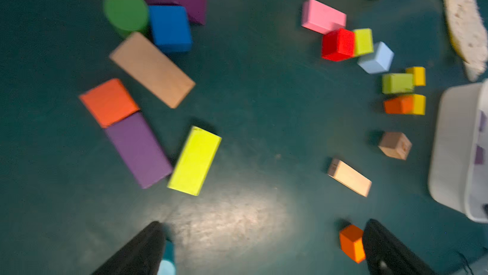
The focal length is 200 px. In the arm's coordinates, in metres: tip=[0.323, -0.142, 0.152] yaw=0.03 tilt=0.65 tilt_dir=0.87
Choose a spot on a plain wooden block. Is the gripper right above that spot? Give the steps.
Plain wooden block: at (136, 54)
Where the gripper would land: (208, 164)
Offset right in the image ~ -0.060 m
Offset up in the image ~ 0.094 m
Image right, in the arm's axes = (cos(yaw), sin(yaw)) = (cos(0.03), sin(0.03)) = (1.000, 0.030)
Image up, in the arm's axes = (-sin(yaw), cos(yaw)) = (-0.030, 1.000)
Move = offset right * image right + offset up * image up = -0.060 * (1.000, 0.030) + 0.094 * (-0.030, 1.000) = (-0.063, 0.092) m
Goal = tip + move = (0.323, -0.142) + (-0.063, 0.092) = (0.260, -0.050) m
Distance to move = sqrt((-0.063)**2 + 0.092**2) = 0.112 m
Lined up (within 0.02 m)? 0.112 >= 0.02, so no
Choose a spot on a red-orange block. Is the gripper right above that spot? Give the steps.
Red-orange block: at (108, 102)
Where the gripper would land: (208, 164)
Offset right in the image ~ -0.082 m
Offset up in the image ~ 0.058 m
Image right, in the arm's axes = (cos(yaw), sin(yaw)) = (cos(0.03), sin(0.03)) = (1.000, 0.030)
Image up, in the arm's axes = (-sin(yaw), cos(yaw)) = (-0.030, 1.000)
Move = offset right * image right + offset up * image up = -0.082 * (1.000, 0.030) + 0.058 * (-0.030, 1.000) = (-0.084, 0.056) m
Goal = tip + move = (0.323, -0.142) + (-0.084, 0.056) = (0.239, -0.086) m
Distance to move = sqrt((-0.084)**2 + 0.056**2) = 0.101 m
Lined up (within 0.02 m)? 0.101 >= 0.02, so no
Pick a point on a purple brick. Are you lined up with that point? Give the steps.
Purple brick: at (130, 134)
Where the gripper would land: (208, 164)
Offset right in the image ~ -0.066 m
Offset up in the image ~ 0.032 m
Image right, in the arm's axes = (cos(yaw), sin(yaw)) = (cos(0.03), sin(0.03)) = (1.000, 0.030)
Image up, in the arm's axes = (-sin(yaw), cos(yaw)) = (-0.030, 1.000)
Move = offset right * image right + offset up * image up = -0.066 * (1.000, 0.030) + 0.032 * (-0.030, 1.000) = (-0.067, 0.030) m
Goal = tip + move = (0.323, -0.142) + (-0.067, 0.030) = (0.256, -0.112) m
Distance to move = sqrt((-0.067)**2 + 0.030**2) = 0.073 m
Lined up (within 0.02 m)? 0.073 >= 0.02, so no
